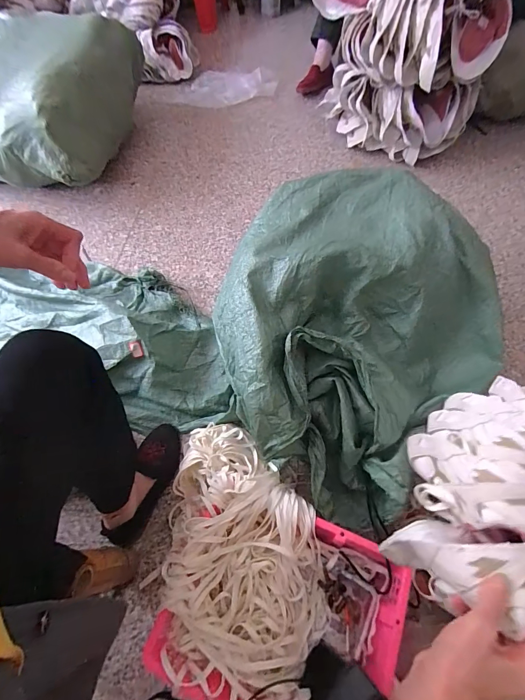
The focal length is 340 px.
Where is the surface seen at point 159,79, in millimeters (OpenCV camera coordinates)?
(-367, -968, 1231)

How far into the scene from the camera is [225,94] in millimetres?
1199

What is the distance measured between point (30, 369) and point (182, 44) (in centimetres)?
139.8

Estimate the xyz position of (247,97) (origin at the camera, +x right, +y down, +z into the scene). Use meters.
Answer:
(-0.053, -0.875, 1.193)

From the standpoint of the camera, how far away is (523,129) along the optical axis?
1.058 meters

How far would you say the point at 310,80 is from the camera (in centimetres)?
118.0

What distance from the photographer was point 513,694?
28.1cm

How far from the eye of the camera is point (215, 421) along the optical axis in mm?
735

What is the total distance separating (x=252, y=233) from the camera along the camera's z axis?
2.075 ft

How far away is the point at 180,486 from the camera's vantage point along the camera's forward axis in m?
0.657

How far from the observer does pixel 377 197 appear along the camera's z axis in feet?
2.047

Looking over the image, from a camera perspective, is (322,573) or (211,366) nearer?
(322,573)

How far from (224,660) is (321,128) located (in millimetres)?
1364

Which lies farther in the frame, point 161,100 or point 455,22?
point 161,100

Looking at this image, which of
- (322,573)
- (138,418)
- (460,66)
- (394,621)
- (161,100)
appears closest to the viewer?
(394,621)

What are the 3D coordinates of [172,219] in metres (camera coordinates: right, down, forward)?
(-0.262, -0.379, 0.999)

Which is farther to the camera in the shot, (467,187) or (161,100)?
(161,100)

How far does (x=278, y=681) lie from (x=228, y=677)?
0.072 metres

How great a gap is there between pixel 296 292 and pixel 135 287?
484mm

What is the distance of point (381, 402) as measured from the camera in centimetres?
56.9

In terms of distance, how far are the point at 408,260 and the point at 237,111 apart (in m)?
0.990

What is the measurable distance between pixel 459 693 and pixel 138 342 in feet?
2.206

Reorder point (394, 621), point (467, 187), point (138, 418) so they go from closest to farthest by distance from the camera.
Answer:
point (394, 621) → point (138, 418) → point (467, 187)
